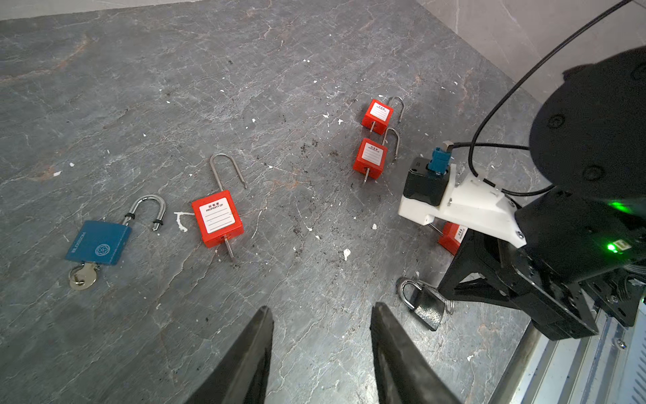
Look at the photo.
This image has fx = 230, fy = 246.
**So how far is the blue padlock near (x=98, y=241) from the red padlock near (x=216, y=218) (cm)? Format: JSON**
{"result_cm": 10}

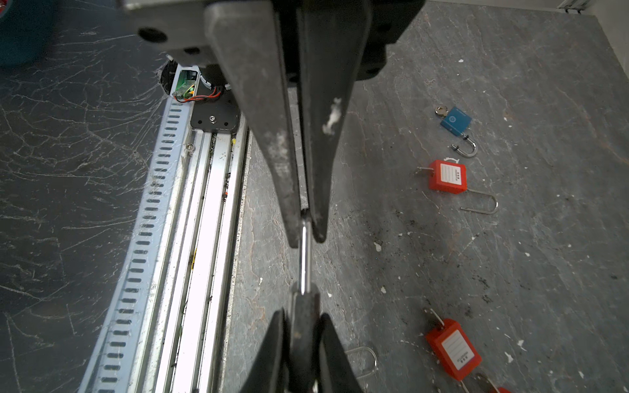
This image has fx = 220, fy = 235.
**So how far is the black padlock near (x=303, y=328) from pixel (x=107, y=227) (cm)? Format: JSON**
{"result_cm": 34}

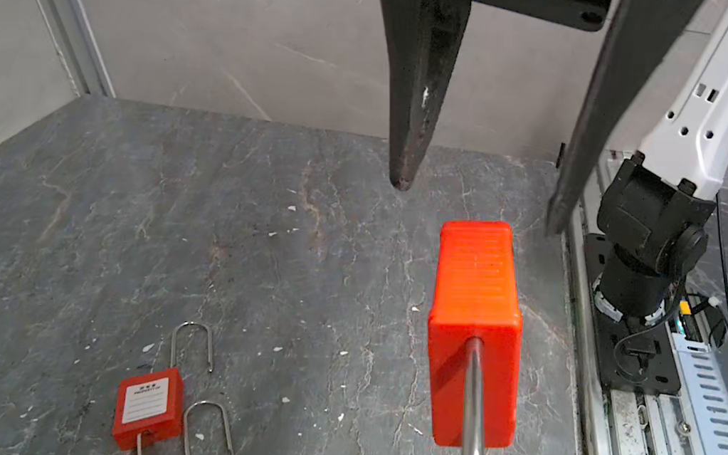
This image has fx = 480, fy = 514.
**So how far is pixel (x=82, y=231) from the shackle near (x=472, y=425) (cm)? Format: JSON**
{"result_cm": 58}

